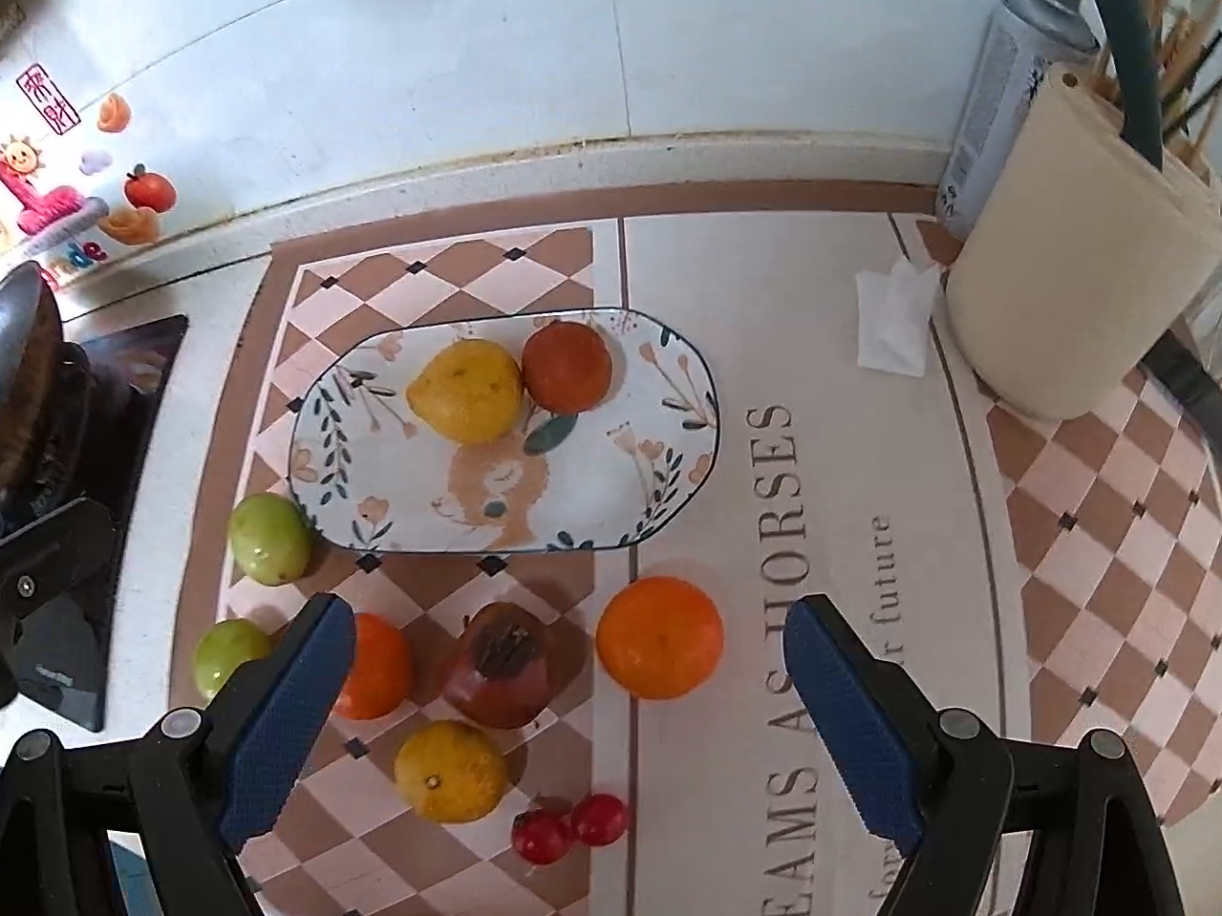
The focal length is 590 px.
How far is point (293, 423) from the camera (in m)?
0.421
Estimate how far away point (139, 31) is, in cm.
27.6
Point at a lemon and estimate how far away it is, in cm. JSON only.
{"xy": [467, 393], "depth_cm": 33.1}
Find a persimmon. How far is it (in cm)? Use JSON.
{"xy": [568, 367], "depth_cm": 33.6}
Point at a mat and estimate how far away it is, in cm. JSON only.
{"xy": [811, 326], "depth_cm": 38.5}
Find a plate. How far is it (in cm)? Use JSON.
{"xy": [381, 479], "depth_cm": 37.9}
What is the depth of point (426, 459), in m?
0.380
